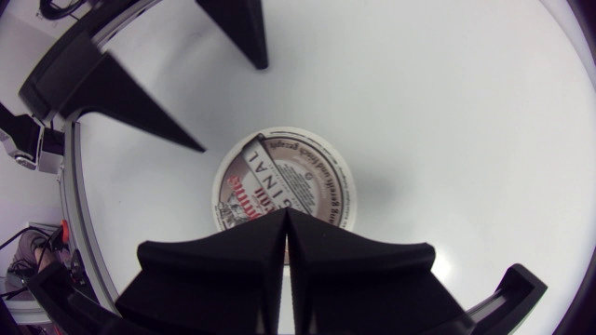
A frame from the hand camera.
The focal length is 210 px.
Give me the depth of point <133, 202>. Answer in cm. The camera is separated from point <133, 202> by 18.3cm.
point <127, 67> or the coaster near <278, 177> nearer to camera Point <127, 67> and the coaster near <278, 177> differ in depth, and the closer of them is the coaster near <278, 177>.
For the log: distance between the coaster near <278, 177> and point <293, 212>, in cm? Measured point to point, the coaster near <278, 177> and point <293, 212> are 3.2cm apart.
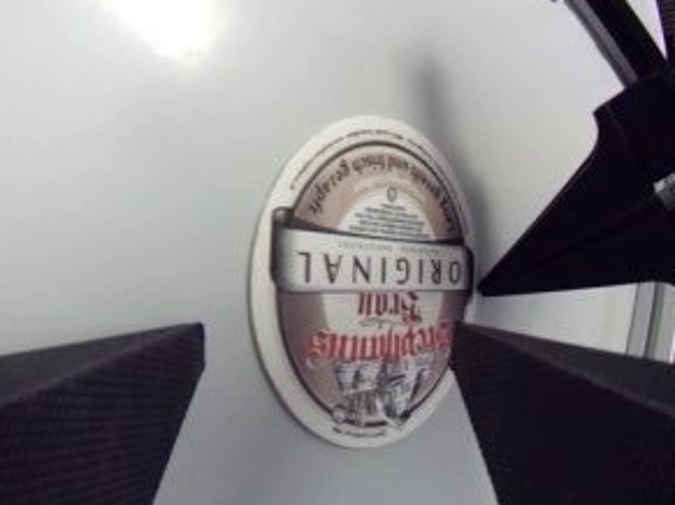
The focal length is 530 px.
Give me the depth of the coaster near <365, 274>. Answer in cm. The camera is separated from the coaster near <365, 274> by 14.9cm.
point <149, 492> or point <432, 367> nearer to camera Point <149, 492> and point <432, 367> differ in depth, and the closer of them is point <149, 492>.
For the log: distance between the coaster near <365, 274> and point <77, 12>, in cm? Measured point to point, the coaster near <365, 274> and point <77, 12> are 10.1cm apart.
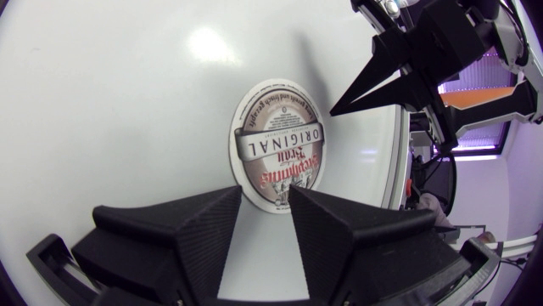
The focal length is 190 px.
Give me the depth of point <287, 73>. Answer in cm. The camera is separated from point <287, 73> by 15.1cm.
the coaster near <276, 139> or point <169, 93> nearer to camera The coaster near <276, 139> and point <169, 93> differ in depth, and the closer of them is point <169, 93>.
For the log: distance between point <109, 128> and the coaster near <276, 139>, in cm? Measured point to point, point <109, 128> and the coaster near <276, 139> are 10.8cm apart.
